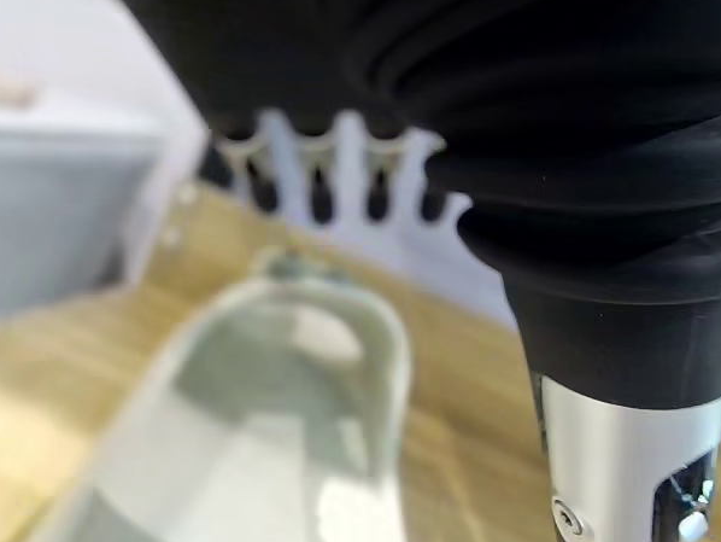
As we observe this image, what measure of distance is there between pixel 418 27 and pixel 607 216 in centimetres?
4.5

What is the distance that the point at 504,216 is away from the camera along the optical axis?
0.079 metres

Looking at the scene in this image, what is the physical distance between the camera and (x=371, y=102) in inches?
3.43

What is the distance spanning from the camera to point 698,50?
1.97 inches

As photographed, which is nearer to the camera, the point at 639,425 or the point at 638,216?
the point at 638,216

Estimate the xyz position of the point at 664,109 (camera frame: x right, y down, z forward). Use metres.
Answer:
(0.045, -0.024, 0.055)

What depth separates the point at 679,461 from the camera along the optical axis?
9.2 centimetres

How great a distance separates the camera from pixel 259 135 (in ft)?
0.449

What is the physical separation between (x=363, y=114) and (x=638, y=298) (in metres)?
0.072

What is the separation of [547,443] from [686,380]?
4.4 centimetres

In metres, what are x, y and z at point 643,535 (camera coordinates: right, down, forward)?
(0.081, 0.076, 0.103)

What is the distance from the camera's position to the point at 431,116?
0.073 m

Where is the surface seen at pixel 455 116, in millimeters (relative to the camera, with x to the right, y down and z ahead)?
(17, -28, 69)

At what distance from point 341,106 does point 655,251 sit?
71 mm

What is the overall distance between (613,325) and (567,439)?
1.66 inches

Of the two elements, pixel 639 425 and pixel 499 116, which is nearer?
pixel 499 116

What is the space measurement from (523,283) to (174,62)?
0.092 m

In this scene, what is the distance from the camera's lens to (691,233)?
2.59 inches

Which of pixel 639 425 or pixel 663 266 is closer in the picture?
pixel 663 266

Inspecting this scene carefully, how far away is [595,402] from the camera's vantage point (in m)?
0.092

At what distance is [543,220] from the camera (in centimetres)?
7.4
